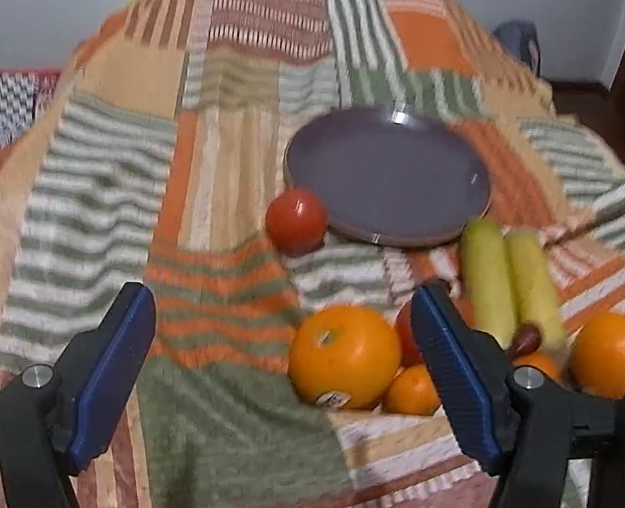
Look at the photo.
Q: How far is the spot at pixel <16, 132> from where the picture was taken (inches)?
A: 25.2
Q: How far is the spot at pixel <560, 468> from where the picture was taken (inches)?
A: 2.2
Q: How far is the spot at pixel <384, 350> from where the picture was taken (inches)?
A: 9.1
Q: How far is the spot at pixel <49, 210> from where the picture was taken (inches)?
A: 11.9
